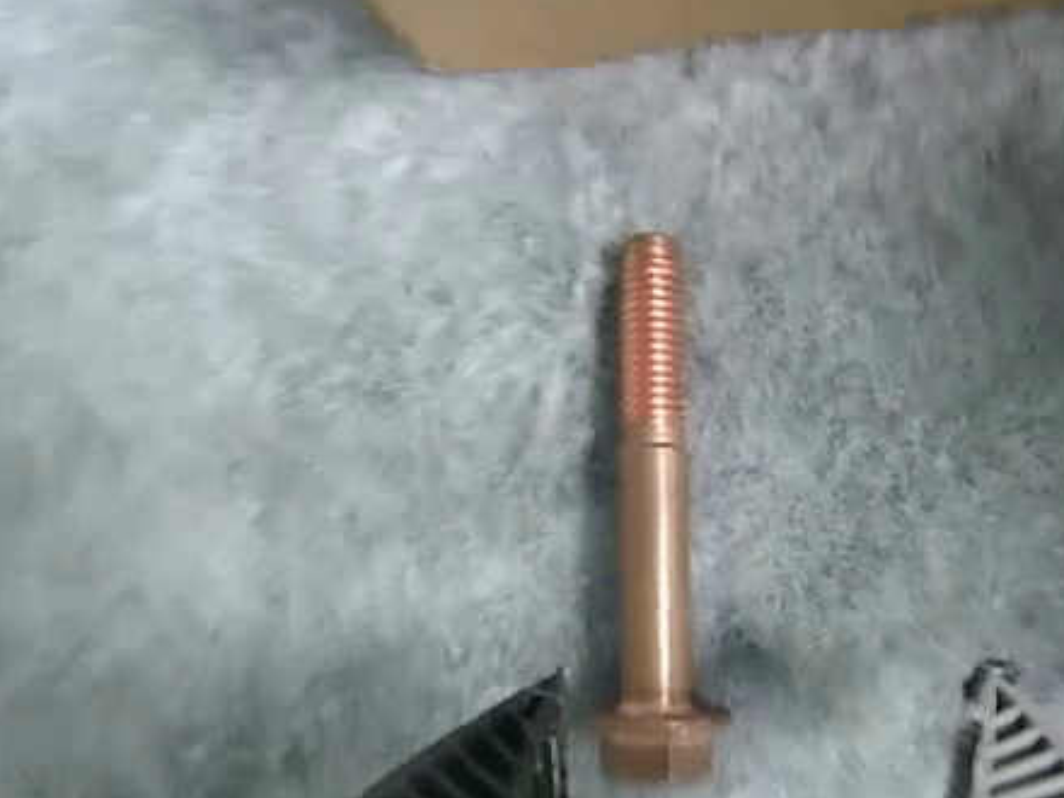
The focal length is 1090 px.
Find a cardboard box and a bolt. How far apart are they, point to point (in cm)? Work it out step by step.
Cardboard box: pixel (828, 1), depth ≈ 14.4 cm
Bolt: pixel (656, 509), depth ≈ 14.4 cm
Gap in the image plane ≈ 7.0 cm
Depth gap = 14.4 - 14.4 = 0.0 cm
Total distance = √(gap in the image plane² + depth gap²) = √(7.0² + 0.0²) = 7.0 cm
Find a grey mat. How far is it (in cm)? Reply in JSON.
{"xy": [153, 487], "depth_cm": 16.5}
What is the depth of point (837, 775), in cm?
14.9
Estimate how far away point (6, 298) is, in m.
0.169
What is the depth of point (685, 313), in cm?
15.3
